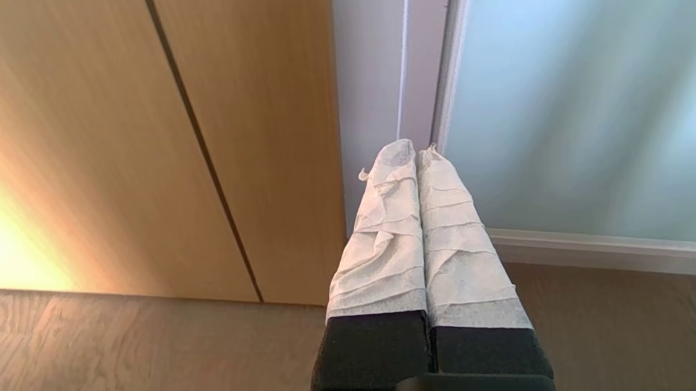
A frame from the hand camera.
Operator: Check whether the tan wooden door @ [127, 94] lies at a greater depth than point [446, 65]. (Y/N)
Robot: N
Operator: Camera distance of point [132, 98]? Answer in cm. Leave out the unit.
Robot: 49.1
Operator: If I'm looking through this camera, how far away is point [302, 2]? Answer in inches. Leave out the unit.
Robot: 15.4
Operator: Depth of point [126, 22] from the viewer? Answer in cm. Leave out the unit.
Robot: 41.9
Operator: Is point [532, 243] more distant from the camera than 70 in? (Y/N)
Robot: N
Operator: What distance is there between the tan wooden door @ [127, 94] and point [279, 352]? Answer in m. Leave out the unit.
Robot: 0.521
